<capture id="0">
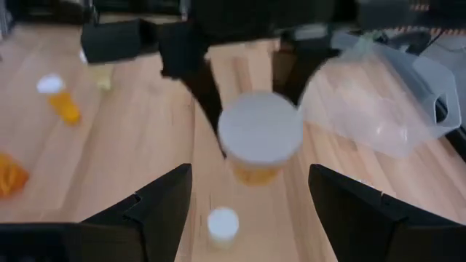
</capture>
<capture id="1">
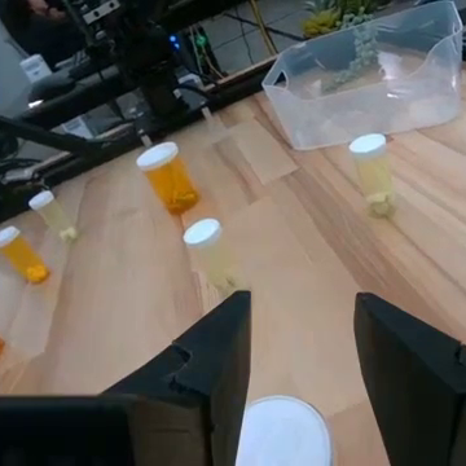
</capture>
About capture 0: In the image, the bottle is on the left.
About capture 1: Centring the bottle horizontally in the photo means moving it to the left.
